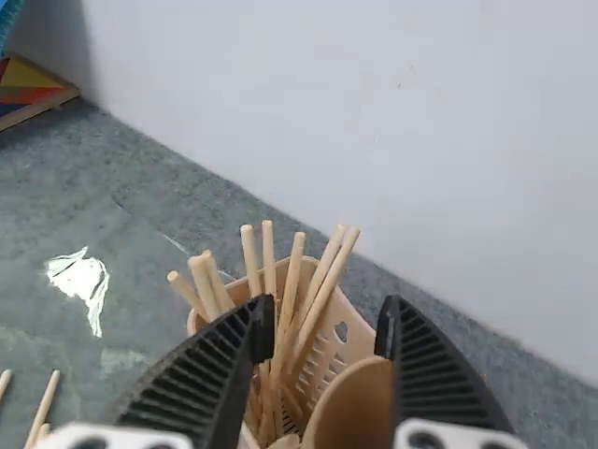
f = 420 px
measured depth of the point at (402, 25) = 29.4cm
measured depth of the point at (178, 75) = 43.1cm
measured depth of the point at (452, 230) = 37.7cm
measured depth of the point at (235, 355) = 9.9cm
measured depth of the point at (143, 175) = 45.5cm
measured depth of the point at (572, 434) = 34.8cm
